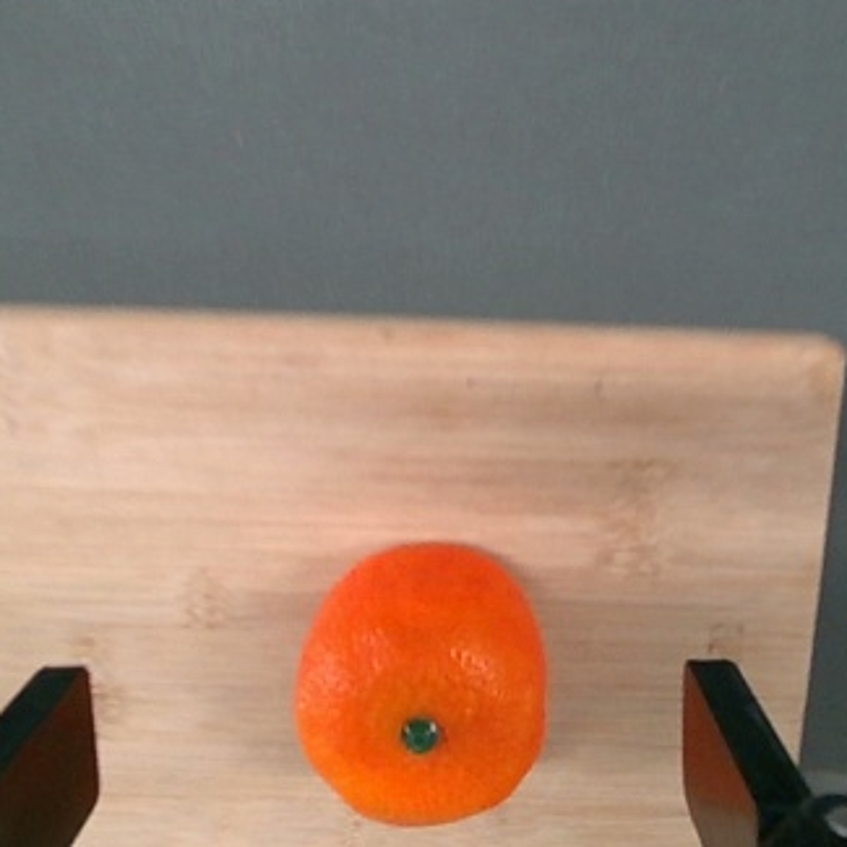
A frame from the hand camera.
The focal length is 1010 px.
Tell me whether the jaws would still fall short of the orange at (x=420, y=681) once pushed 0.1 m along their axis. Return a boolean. False
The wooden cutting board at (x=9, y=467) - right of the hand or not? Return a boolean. False
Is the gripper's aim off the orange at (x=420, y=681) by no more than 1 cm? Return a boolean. False
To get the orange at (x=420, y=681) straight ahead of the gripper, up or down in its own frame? Go down.
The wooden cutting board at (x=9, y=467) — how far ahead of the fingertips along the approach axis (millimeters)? Something like 125 mm.
